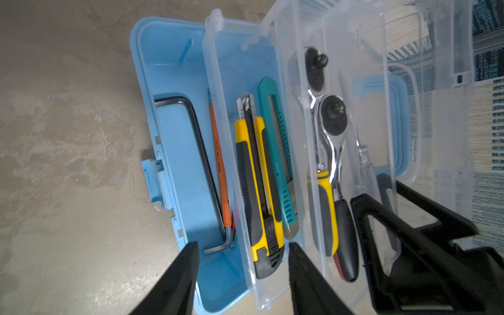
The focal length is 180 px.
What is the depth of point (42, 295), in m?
0.167
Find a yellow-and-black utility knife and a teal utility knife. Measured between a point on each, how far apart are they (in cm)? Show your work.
Yellow-and-black utility knife: pixel (263, 209), depth ≈ 16.7 cm
Teal utility knife: pixel (270, 105), depth ≈ 17.5 cm
Gap across the image ≈ 9.4 cm
Depth gap = 17.5 - 16.7 = 0.8 cm
Straight-line distance = sqrt(gap across the image^2 + depth gap^2) = sqrt(9.4^2 + 0.8^2) = 9.4 cm
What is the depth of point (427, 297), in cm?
11.7
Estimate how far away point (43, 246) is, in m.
0.167
